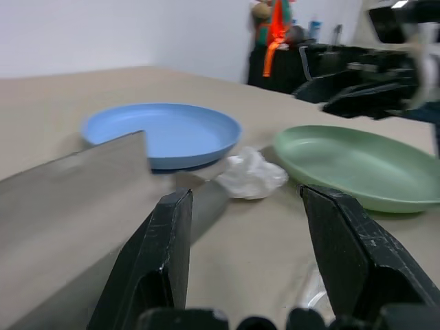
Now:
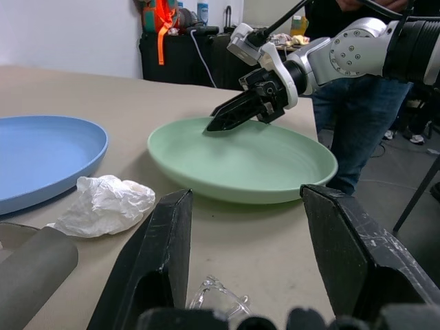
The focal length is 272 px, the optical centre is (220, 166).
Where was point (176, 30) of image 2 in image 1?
[286, 45]
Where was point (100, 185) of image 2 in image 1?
[257, 155]
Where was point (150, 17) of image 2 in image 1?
[264, 32]
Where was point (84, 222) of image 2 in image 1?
[236, 183]
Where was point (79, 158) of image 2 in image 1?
[216, 140]
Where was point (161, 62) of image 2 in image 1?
[267, 74]
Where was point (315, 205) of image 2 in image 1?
on the gripper
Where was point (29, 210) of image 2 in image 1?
[186, 170]
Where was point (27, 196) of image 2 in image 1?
[190, 158]
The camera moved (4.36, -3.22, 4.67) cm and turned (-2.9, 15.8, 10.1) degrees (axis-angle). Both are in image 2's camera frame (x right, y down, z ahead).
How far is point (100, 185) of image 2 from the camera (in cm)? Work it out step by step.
Same point in image 1: (257, 155)
Lens distortion: small
Without the rotation = (257, 155) rotated by (2.9, -15.8, -10.1) degrees = (178, 141)
Parallax in x = 178 - 100 = 78 px
Pixels from centre = 178 - 220 = -42 px
Depth = (focal length × move right - pixels from centre × move ahead) / parallax = (272 × 4.36 - (-42) × 4.67) / 78 = (1185.92 - (-196.14)) / 78 = 1382.06 / 78 = 17.7 cm
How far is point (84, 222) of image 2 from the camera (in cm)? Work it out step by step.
Same point in image 1: (236, 183)
Lens distortion: small
Without the rotation = (236, 183) rotated by (2.9, -15.8, -10.1) degrees = (162, 173)
Parallax in x = 162 - 84 = 78 px
Pixels from centre = 162 - 220 = -58 px
Depth = (focal length × move right - pixels from centre × move ahead) / parallax = (272 × 4.36 - (-58) × 4.67) / 78 = (1185.92 - (-270.86)) / 78 = 1456.78 / 78 = 18.7 cm
